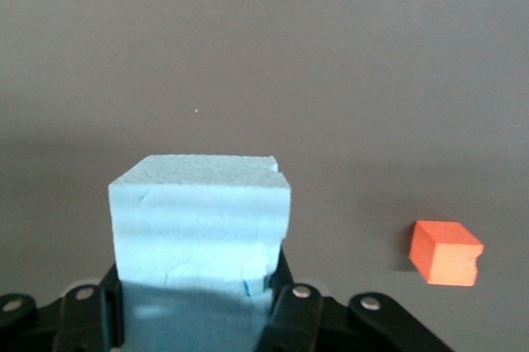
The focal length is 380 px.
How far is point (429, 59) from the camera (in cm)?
47.3
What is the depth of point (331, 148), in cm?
50.9
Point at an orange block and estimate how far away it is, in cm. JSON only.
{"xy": [445, 252], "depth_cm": 47.6}
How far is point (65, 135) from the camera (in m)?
0.52
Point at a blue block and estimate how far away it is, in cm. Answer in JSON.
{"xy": [199, 239], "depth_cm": 11.4}
